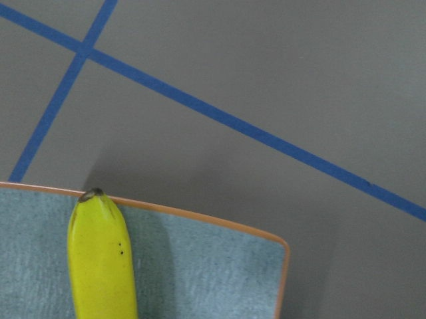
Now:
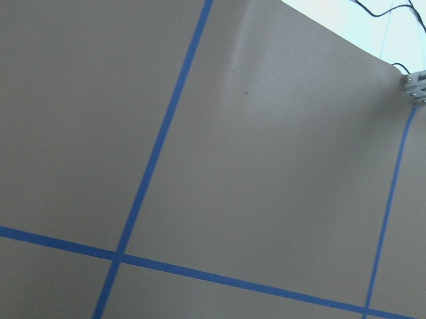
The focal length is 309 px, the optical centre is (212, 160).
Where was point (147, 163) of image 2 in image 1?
out of view
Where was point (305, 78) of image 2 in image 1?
out of view
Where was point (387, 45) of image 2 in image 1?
out of view
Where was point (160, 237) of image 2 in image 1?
out of view
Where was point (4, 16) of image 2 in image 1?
out of view
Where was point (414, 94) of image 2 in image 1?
out of view
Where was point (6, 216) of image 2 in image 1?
[381, 171]
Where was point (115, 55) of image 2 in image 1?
out of view
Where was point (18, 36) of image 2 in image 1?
out of view
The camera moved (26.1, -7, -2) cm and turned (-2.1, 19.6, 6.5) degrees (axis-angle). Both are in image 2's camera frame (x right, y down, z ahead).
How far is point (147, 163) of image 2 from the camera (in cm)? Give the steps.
Same point in image 1: out of view, so can't triangulate
Depth by eye ≈ 37.2 cm
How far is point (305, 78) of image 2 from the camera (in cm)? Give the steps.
Same point in image 1: out of view, so can't triangulate
Depth by eye ≈ 45.7 cm
